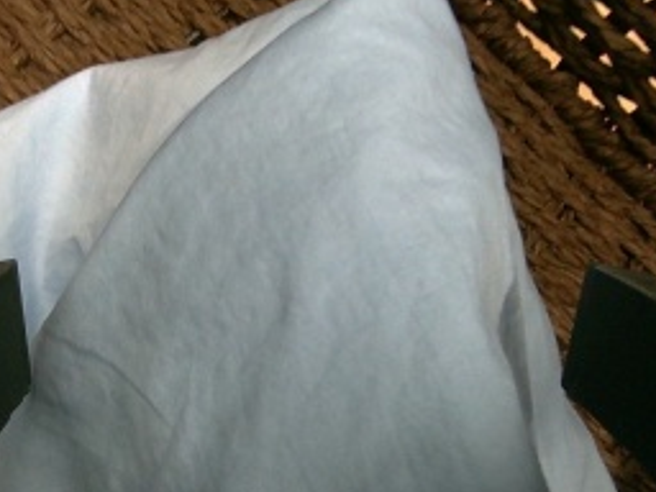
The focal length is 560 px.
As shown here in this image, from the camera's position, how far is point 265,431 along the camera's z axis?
0.266 feet

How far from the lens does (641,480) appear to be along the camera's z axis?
0.506 feet

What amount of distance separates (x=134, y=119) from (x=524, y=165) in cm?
10.7

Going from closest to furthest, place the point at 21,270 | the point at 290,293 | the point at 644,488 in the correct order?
the point at 290,293 → the point at 21,270 → the point at 644,488

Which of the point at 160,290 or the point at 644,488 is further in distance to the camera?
the point at 644,488

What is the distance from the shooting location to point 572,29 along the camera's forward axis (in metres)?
0.154

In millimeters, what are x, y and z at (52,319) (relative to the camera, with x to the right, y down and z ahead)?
(-50, 13, 94)

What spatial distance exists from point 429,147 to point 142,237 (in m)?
0.052

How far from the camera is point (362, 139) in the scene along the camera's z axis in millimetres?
95

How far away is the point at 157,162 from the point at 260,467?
5.5 cm

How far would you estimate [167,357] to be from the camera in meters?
0.089

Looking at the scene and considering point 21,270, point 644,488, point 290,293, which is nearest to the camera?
point 290,293

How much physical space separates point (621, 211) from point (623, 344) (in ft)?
0.308

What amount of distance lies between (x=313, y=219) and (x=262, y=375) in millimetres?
26

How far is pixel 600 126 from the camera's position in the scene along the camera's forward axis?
0.555 ft

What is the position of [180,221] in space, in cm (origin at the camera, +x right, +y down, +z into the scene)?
(-2.6, -0.4, 9.4)

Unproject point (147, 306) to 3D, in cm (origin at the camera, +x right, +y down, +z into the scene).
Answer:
(-3.1, 1.0, 9.2)

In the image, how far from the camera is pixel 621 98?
0.163m

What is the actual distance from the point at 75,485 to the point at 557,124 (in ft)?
0.509

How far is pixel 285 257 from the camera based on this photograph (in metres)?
0.088

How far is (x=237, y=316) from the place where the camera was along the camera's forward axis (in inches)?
3.42

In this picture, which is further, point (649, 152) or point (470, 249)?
point (649, 152)

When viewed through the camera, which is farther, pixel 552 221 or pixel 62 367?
pixel 552 221
